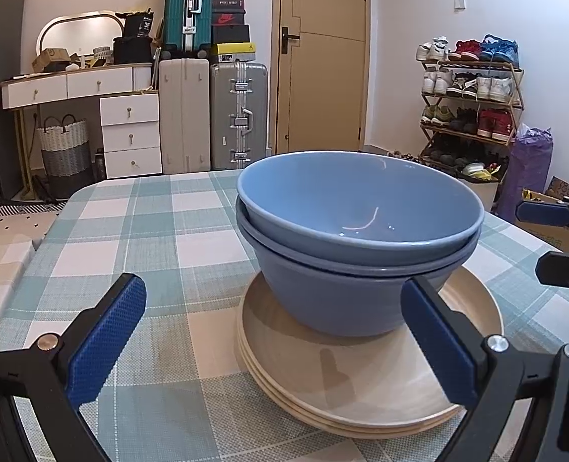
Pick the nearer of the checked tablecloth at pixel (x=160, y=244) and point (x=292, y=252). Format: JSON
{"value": "point (x=292, y=252)"}
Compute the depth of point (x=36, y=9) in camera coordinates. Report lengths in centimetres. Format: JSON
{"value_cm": 114.8}
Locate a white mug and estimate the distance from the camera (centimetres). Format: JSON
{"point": null, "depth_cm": null}
